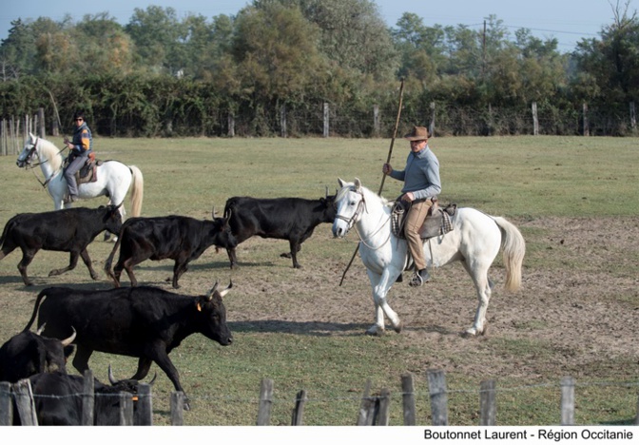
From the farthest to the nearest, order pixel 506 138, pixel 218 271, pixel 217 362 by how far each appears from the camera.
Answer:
pixel 506 138
pixel 218 271
pixel 217 362

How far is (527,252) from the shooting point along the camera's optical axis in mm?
31381

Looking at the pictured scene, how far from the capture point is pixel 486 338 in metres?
21.5

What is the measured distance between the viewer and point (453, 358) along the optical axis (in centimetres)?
2005

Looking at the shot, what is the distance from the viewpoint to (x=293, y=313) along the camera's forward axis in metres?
24.3

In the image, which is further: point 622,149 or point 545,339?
point 622,149

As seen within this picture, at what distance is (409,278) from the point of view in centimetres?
2757

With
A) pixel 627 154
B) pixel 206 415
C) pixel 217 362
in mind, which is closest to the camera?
pixel 206 415

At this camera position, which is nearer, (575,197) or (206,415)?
(206,415)

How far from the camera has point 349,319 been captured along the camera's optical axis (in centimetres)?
2360

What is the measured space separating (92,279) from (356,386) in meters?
10.8

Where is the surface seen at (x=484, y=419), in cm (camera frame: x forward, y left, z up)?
(1174, -104, -125)

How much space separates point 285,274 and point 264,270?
0.73 metres

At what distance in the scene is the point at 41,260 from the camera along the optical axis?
3150 centimetres

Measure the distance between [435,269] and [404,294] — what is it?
3104 millimetres

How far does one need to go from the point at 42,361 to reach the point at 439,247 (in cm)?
835

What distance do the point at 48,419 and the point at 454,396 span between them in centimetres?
530

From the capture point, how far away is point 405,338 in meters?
21.7

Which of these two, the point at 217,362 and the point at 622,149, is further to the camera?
the point at 622,149

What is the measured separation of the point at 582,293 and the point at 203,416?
10458mm

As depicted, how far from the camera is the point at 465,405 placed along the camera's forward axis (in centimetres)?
1680

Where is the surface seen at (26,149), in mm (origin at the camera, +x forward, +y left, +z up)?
(38803, 6127, 1519)

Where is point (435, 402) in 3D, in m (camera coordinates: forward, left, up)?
(11.76, -0.73, -1.14)
